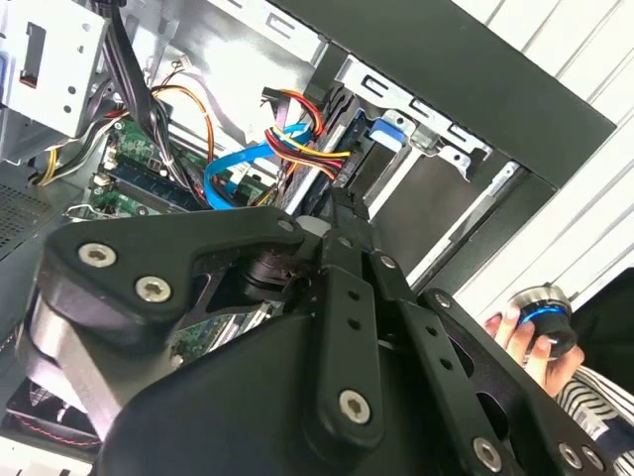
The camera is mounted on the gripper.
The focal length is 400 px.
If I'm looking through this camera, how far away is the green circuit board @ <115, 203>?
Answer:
37.7cm.
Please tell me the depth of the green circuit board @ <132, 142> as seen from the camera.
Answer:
34.6cm.
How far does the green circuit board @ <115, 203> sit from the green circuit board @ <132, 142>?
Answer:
6.8cm.
